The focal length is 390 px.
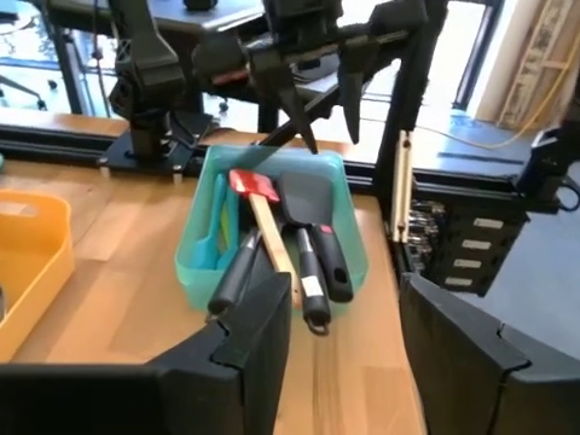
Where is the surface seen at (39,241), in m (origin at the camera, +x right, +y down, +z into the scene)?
(-0.270, 0.025, 0.431)

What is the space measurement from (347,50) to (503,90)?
3.234 meters

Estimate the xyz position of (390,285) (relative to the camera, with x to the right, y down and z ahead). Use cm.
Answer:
(12.0, 8.1, 45.8)

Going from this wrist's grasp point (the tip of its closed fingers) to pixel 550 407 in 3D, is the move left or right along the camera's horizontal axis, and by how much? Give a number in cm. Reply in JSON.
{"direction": "right", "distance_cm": 1.8}

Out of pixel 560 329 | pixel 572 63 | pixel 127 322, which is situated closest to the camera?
pixel 127 322

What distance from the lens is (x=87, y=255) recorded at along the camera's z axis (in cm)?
45.6

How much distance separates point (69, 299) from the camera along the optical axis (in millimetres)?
404

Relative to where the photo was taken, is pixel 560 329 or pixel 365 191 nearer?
pixel 365 191

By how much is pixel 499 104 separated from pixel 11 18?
3.158 m

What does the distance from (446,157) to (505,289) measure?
48.08 inches

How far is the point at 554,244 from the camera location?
1.914 meters

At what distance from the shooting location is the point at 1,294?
1.187ft

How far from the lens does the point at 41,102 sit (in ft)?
8.698

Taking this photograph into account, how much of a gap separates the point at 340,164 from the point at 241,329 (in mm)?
502

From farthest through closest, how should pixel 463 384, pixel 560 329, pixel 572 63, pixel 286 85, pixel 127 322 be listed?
1. pixel 572 63
2. pixel 560 329
3. pixel 127 322
4. pixel 286 85
5. pixel 463 384

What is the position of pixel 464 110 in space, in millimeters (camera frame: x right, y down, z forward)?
(1510, -925, 3309)

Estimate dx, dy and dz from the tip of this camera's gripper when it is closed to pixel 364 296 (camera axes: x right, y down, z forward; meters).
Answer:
(0.069, 0.070, 0.331)

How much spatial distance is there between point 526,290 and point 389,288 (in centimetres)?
149.9

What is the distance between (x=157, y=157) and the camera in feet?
1.949

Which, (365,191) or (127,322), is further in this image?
(365,191)

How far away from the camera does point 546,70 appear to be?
9.296 feet

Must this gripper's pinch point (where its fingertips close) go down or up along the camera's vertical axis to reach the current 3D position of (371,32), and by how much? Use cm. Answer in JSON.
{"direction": "up", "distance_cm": 18.2}

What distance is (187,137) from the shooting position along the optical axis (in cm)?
63.0

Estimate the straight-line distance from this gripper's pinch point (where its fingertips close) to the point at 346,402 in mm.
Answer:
271

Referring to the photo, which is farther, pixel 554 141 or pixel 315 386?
pixel 554 141

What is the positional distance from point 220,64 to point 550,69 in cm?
335.4

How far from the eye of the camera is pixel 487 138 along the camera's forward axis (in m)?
2.940
